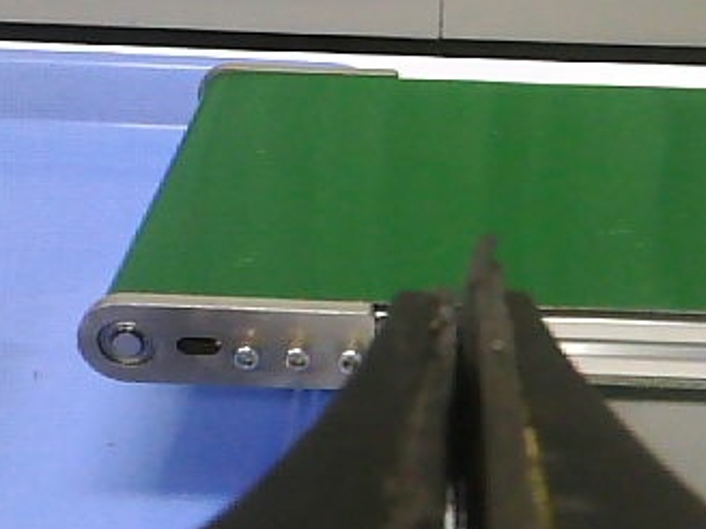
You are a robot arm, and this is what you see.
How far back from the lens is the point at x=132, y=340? 0.310 metres
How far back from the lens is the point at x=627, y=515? 0.074 metres
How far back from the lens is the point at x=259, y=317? 0.303 metres
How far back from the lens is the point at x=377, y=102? 0.411 metres
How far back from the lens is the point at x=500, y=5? 0.597 metres
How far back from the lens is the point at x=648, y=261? 0.322 metres
